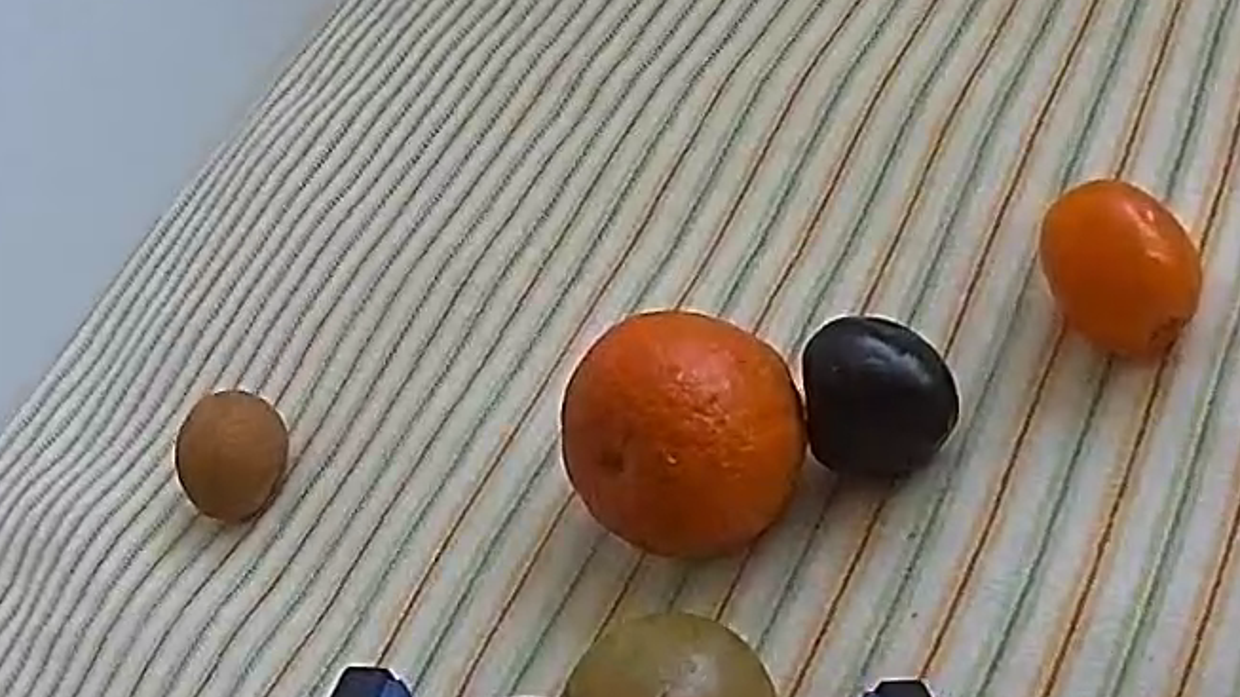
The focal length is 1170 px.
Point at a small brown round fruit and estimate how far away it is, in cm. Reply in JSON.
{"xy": [234, 449], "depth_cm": 23.9}
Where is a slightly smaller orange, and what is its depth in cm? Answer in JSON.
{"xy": [1121, 268], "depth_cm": 16.4}
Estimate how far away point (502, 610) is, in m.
0.203
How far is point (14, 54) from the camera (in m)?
0.296
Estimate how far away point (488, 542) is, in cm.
21.2
